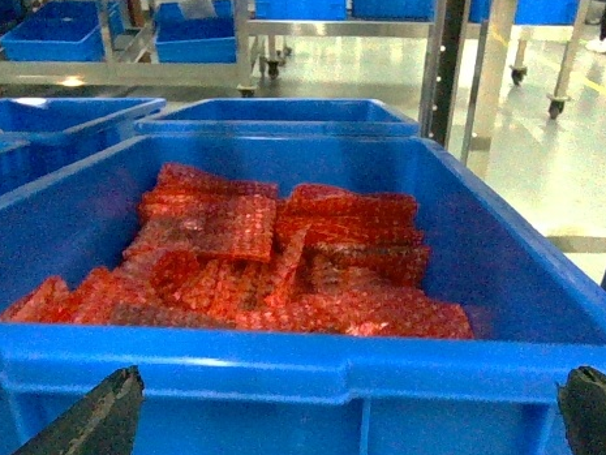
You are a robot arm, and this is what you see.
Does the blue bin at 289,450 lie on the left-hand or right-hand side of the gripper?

left

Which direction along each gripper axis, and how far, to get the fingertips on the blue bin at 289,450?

1.4 centimetres to the left, 9.2 centimetres down, 6.1 centimetres forward

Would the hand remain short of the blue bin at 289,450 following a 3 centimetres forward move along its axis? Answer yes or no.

yes

